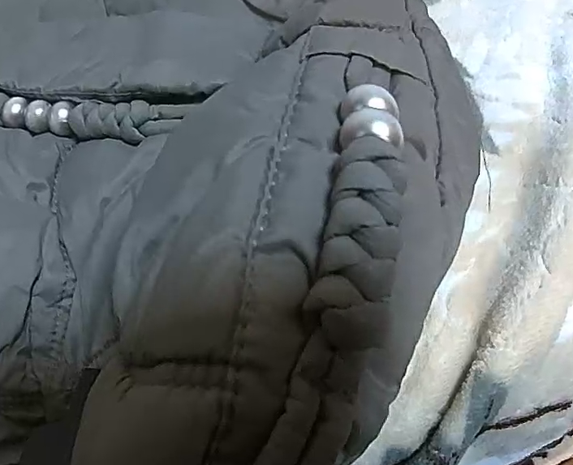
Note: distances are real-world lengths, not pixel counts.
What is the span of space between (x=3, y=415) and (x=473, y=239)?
15.1 cm

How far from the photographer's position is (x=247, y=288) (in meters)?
0.08

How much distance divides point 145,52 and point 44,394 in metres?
0.11

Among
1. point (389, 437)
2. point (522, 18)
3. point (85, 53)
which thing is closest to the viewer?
point (389, 437)

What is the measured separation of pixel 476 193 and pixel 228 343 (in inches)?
4.93

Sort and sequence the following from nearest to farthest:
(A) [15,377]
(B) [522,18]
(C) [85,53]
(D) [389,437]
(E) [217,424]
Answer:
(E) [217,424], (A) [15,377], (D) [389,437], (C) [85,53], (B) [522,18]

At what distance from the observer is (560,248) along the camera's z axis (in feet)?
0.49

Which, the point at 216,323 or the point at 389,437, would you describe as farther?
the point at 389,437

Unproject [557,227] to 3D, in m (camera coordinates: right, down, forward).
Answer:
(0.095, -0.003, 0.154)

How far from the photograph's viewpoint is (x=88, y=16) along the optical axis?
175mm

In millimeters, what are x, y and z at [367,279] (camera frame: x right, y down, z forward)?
(14, 7, 82)

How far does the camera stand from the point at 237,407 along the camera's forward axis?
0.07m

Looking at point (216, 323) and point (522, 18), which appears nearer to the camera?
point (216, 323)

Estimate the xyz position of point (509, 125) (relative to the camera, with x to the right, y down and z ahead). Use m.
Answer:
(0.091, -0.042, 0.183)

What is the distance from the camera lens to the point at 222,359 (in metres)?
0.07

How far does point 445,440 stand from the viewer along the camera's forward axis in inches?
5.53

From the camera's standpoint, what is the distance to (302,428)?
0.243 ft

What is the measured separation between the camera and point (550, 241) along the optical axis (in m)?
0.15

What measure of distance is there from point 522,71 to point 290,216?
17.1 cm

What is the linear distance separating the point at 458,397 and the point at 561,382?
4.3 centimetres

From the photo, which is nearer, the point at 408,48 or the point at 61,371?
the point at 61,371

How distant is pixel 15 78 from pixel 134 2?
5.6 centimetres

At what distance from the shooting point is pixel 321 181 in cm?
9.1
